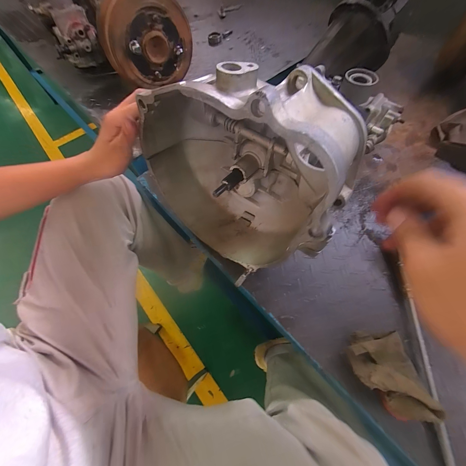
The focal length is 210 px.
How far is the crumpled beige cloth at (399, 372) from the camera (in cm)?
30.0
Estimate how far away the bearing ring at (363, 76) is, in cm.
44.2
